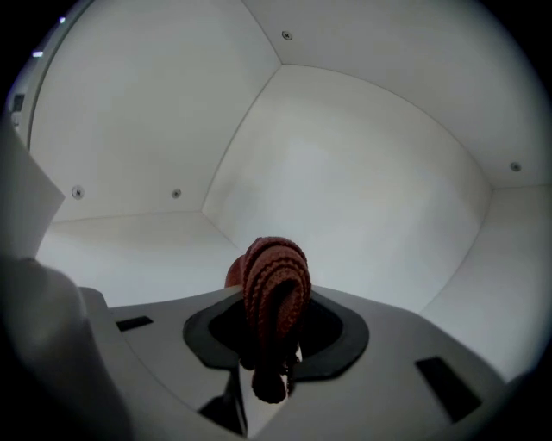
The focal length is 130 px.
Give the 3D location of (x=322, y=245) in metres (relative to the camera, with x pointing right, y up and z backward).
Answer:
(0.055, -0.032, -0.152)

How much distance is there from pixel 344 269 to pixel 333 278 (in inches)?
0.75

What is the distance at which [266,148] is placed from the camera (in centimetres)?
16.8

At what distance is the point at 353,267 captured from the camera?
0.459 feet

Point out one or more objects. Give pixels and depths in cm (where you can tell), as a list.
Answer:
- bunched reddish-brown cloth (274, 280)
- shelf (130, 245)
- back wall (345, 173): 13.5 cm

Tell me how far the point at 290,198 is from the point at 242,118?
5.70 inches

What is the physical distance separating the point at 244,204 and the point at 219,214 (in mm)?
52

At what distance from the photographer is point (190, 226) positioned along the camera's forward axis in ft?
0.57

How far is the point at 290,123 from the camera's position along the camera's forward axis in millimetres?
152

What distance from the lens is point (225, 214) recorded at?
0.20m

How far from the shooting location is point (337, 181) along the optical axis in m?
0.14

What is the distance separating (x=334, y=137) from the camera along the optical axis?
13.5cm

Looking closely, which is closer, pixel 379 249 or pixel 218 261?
pixel 379 249

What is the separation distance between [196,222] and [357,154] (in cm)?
24.4

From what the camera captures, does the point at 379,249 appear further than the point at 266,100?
No

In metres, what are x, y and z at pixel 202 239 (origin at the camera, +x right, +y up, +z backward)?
(-0.107, -0.028, -0.172)

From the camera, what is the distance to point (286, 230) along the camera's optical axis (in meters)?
0.17
